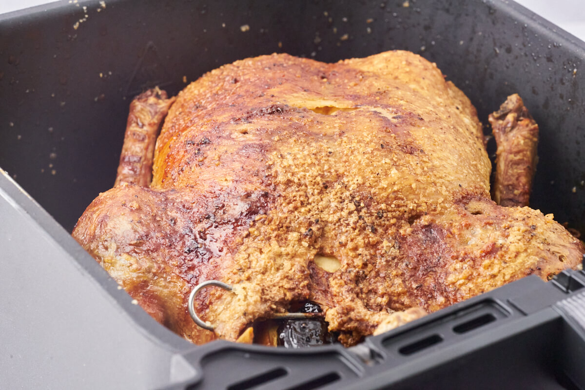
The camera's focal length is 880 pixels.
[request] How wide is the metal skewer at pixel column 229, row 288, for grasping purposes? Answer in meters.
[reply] I'd estimate 0.025 meters.
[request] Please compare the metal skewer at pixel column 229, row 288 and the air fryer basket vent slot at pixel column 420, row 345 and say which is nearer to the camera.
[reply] Looks like the air fryer basket vent slot.
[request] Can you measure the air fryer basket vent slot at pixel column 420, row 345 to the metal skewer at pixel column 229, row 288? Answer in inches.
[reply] Best guess: 5.0 inches.
